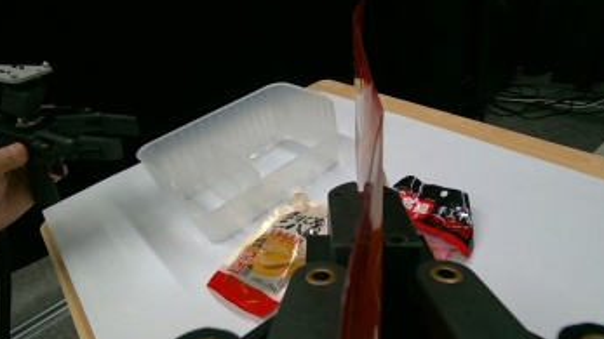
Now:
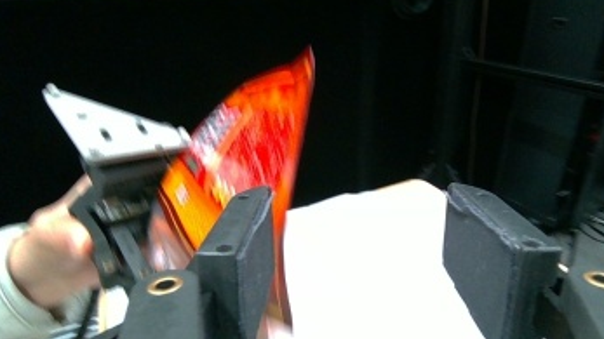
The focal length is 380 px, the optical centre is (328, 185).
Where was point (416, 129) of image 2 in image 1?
[323, 48]
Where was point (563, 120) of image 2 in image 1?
[451, 10]
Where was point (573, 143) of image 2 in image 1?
[464, 30]
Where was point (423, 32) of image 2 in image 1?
out of view
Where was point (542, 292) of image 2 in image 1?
on the gripper
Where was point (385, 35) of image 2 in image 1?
out of view
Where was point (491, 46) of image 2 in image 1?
out of view
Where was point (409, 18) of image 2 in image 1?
out of view
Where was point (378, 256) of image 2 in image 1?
[294, 141]
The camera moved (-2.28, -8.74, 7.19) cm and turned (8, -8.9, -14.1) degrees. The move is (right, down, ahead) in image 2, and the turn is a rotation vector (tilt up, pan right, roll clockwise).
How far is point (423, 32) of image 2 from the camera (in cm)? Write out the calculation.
Same point in image 1: out of view, so can't triangulate
Depth by eye ≈ 151.5 cm
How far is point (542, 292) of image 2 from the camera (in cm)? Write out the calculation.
Same point in image 1: it moves with the camera, so can't triangulate
Depth by eye ≈ 7.0 cm
